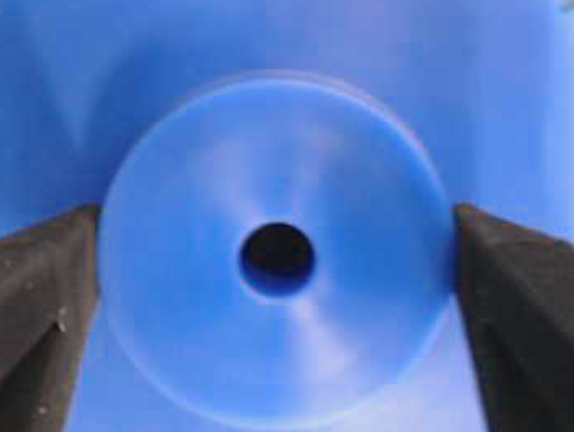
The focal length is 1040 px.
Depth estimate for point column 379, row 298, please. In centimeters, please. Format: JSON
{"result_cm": 16.0}

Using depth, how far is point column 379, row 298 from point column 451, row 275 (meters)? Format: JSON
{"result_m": 0.012}

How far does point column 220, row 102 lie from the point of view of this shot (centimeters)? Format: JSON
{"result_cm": 15.3}

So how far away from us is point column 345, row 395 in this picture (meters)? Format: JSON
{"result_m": 0.164}

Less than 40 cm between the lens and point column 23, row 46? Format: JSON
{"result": true}

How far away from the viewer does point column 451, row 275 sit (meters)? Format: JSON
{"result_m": 0.160}

